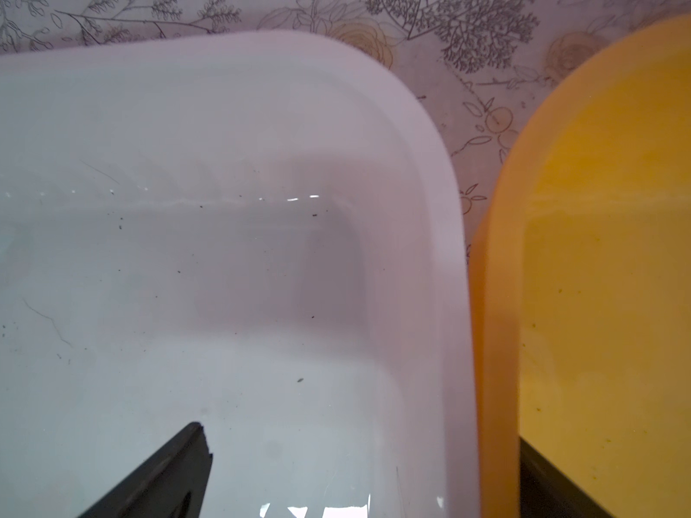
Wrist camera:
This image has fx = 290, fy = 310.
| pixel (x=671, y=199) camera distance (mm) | 119 |
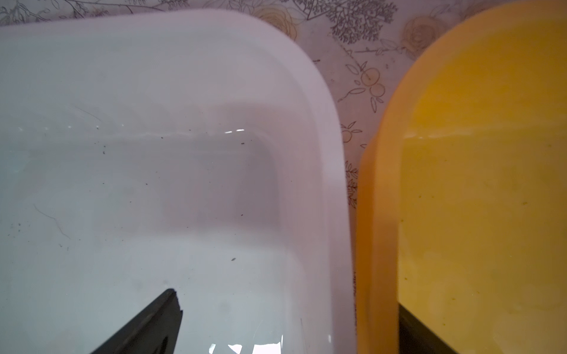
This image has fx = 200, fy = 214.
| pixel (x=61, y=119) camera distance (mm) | 135 |
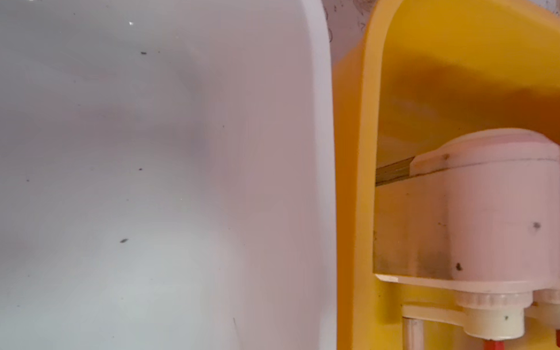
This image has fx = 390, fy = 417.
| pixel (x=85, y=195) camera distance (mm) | 162 |
